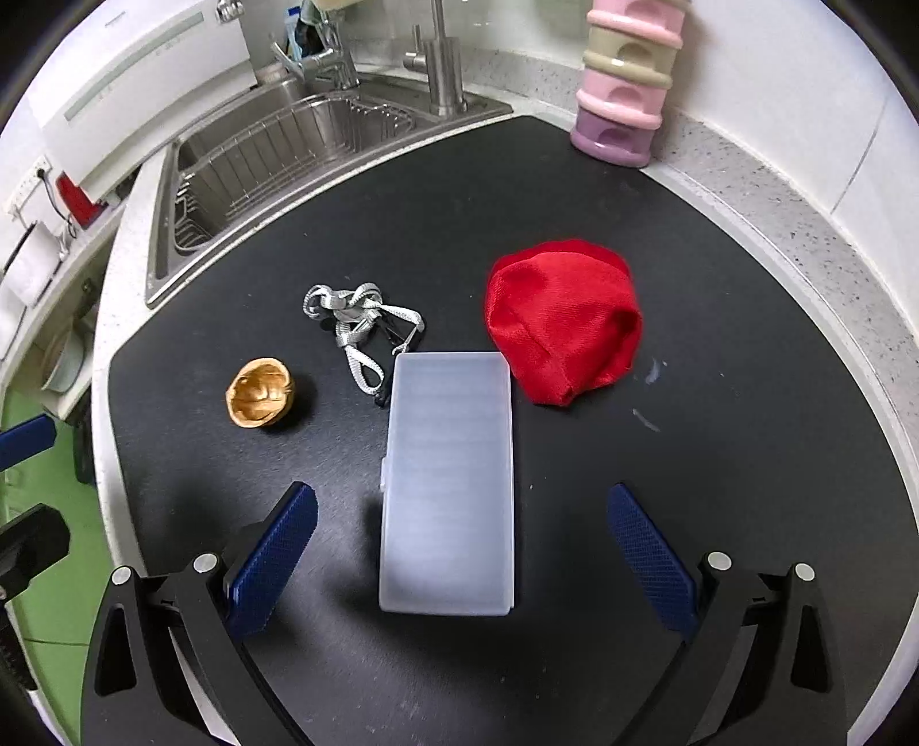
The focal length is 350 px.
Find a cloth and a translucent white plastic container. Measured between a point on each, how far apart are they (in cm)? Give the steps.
Cloth: at (563, 317), depth ≈ 11.8 cm
Translucent white plastic container: at (448, 467), depth ≈ 13.5 cm
Difference in the image plane ≈ 6.9 cm
Depth difference = 13.5 - 11.8 = 1.7 cm
Total distance = √(difference in the image plane² + depth difference²) = √(6.9² + 1.7²) = 7.1 cm
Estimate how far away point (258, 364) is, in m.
0.149
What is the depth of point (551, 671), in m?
0.104
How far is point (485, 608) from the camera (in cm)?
11.3
